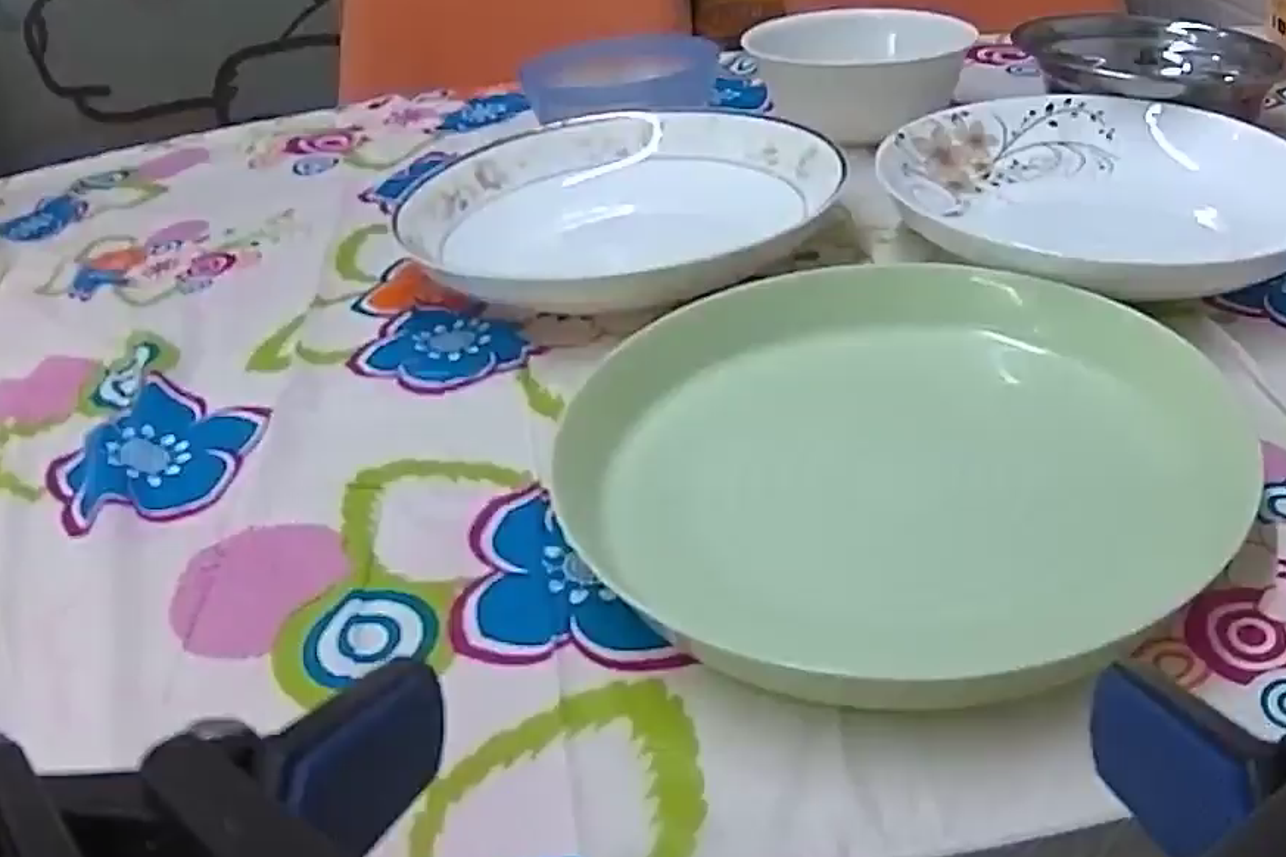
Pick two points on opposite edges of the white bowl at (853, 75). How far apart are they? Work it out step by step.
Actual size ≈ 9.2 cm
Edges: (760, 76), (958, 76)
Size in the image = 958 - 760 = 198 px
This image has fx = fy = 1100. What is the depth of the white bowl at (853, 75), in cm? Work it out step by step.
Distance = focal length * actual size / size in the image = 1100 * 9.2 / 198 = 51.1 cm
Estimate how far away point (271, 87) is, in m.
1.53
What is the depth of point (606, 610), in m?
0.25
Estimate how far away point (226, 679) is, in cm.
23.2
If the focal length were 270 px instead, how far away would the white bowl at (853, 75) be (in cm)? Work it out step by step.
Distance = focal length * actual size / size in the image = 270 * 9.2 / 198 = 12.5 cm
